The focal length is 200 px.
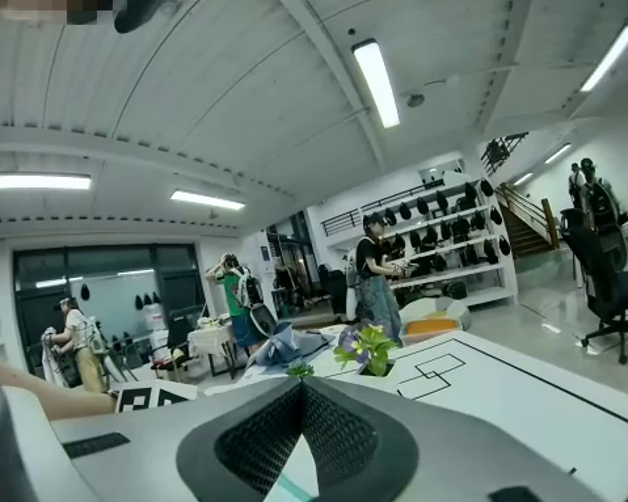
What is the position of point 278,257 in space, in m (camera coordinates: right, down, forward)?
(-0.849, 0.150, 4.721)

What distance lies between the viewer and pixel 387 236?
107.99 inches

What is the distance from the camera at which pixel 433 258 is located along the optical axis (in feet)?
8.464

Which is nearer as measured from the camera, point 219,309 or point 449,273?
point 449,273

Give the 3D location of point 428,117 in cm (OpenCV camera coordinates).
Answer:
(154.4, -186.0, 232.8)

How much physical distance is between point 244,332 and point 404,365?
2.083 metres

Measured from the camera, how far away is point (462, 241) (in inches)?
92.90

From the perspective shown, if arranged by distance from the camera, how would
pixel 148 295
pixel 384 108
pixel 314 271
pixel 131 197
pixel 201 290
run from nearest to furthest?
pixel 384 108, pixel 131 197, pixel 148 295, pixel 201 290, pixel 314 271

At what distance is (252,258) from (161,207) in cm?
220.4

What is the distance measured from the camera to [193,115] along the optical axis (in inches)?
59.73

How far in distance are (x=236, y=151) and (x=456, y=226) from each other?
9.623 ft

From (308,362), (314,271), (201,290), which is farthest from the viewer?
(314,271)

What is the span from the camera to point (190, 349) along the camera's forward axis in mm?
2165

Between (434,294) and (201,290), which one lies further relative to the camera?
(201,290)

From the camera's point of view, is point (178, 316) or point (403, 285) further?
point (178, 316)

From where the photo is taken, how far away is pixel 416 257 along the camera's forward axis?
2586mm

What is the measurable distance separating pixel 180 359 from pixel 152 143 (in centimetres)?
256.6

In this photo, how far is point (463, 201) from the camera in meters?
2.359

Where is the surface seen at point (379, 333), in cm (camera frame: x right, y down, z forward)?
(11.9, 14.5, 32.7)

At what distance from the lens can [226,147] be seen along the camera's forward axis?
209.0 cm

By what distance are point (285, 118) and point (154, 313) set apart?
325.5 centimetres

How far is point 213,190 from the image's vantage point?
280.0 cm

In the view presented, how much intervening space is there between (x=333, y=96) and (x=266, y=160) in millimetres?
1187
